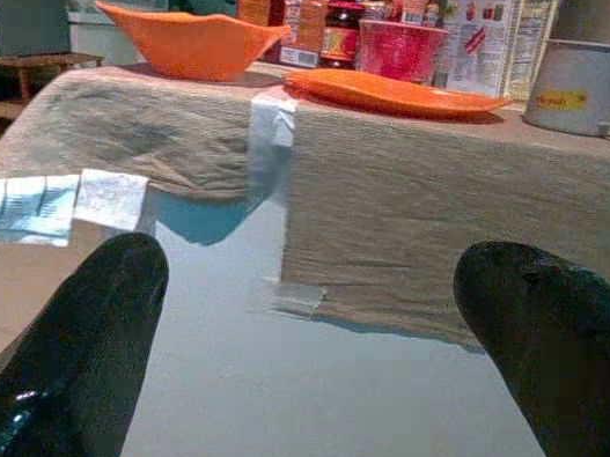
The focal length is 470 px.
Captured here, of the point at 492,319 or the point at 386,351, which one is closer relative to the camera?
the point at 492,319

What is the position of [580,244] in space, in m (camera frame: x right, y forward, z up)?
(0.236, 0.410, -0.014)

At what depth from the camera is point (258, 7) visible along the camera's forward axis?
30.79 inches

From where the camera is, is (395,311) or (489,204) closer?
(489,204)

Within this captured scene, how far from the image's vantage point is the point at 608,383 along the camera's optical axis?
6.5 cm

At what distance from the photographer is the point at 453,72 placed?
0.740 m

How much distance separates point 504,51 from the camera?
26.05 inches

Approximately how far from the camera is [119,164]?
44.2 centimetres

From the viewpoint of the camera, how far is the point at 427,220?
423 millimetres

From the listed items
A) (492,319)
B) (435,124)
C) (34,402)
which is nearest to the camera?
(34,402)

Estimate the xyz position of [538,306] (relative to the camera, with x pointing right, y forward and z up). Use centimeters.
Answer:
(3.8, 7.8, -1.3)

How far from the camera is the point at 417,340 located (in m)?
0.483

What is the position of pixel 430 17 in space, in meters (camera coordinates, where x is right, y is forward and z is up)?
(0.198, 0.744, 0.335)

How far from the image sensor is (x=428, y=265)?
442mm

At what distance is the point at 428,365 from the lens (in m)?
0.493

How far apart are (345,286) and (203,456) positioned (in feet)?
1.085

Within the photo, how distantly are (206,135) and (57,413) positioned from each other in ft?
1.232

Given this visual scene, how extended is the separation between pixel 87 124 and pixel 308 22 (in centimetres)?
47.2

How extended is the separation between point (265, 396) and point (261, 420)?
1.56 inches

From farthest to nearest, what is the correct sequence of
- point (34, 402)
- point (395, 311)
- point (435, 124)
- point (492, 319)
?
point (395, 311), point (435, 124), point (492, 319), point (34, 402)

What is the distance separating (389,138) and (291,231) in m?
0.128

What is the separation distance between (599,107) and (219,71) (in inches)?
14.33

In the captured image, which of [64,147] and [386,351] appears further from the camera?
[386,351]
